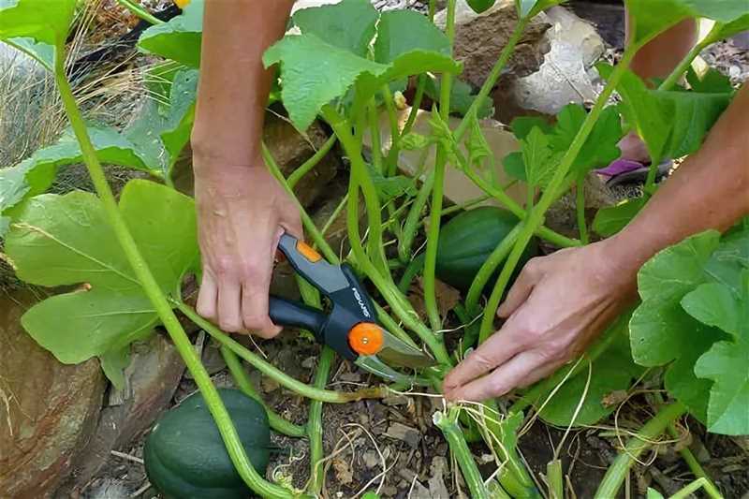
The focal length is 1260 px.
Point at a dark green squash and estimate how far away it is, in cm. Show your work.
Position in the image: (475, 244)
Edge pixels: (435, 271), (516, 216)
Size in the image = sqrt((516 - 435)**2 + (271 - 216)**2) = 98 px
Physical size ~ 9.4 cm
Depth = focal length * physical size / size in the image = 1260 * 9.4 / 98 = 120.9 cm
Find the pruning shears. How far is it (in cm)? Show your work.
Position in the image: (344, 316)
Edge pixels: (278, 247), (413, 380)
Size in the image = sqrt((413 - 278)**2 + (380 - 247)**2) = 190 px
Physical size ~ 16.6 cm
Depth = focal length * physical size / size in the image = 1260 * 16.6 / 190 = 110.1 cm
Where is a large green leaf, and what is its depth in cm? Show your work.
Position in the image: (99, 266)
Edge pixels: (28, 331), (182, 195)
Size in the image = sqrt((182 - 28)**2 + (331 - 195)**2) = 205 px
Physical size ~ 17.9 cm
Depth = focal length * physical size / size in the image = 1260 * 17.9 / 205 = 110.0 cm
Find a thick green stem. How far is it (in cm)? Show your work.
Position in the image: (160, 297)
Edge pixels: (59, 46), (265, 495)
Size in the image = sqrt((265 - 59)**2 + (495 - 46)**2) = 494 px
Physical size ~ 41.0 cm
Depth = focal length * physical size / size in the image = 1260 * 41.0 / 494 = 104.6 cm
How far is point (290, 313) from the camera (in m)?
1.115
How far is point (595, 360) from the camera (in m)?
1.111
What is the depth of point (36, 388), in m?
1.163
